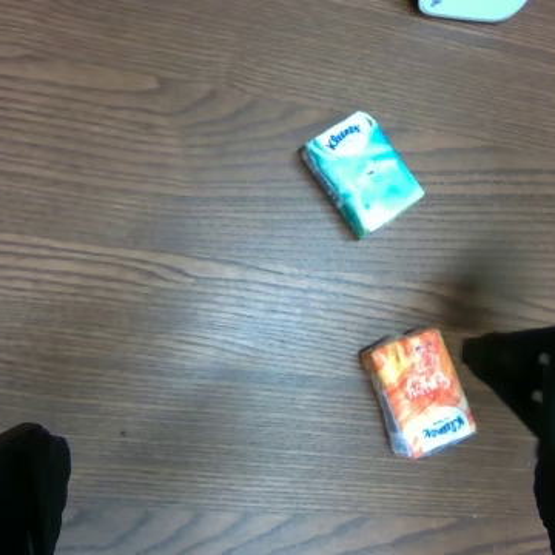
> Under 600 mm from my fingertips to the teal tissue pack at pixel 369,184?
yes
> Suppose you drive the end effector forward by 100 mm. Would you still come up short of the orange packet at pixel 407,363?
yes
> How much do the fingers need to go left or right to get in line with the orange packet at pixel 407,363 (millimetres)?
right: 72 mm
